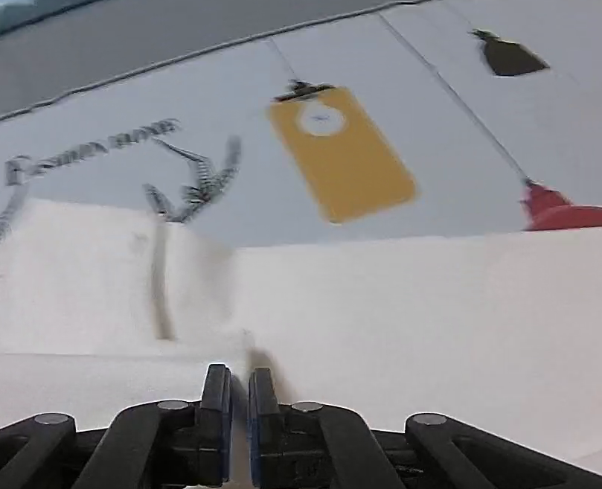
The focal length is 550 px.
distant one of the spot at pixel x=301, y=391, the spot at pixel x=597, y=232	The spot at pixel x=597, y=232
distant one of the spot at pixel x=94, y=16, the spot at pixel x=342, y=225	The spot at pixel x=94, y=16
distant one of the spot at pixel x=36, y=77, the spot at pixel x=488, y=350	The spot at pixel x=36, y=77
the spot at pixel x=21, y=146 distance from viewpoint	36.6 cm
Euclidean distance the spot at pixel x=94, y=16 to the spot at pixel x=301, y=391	40.4 cm
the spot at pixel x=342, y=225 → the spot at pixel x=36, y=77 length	29.7 cm
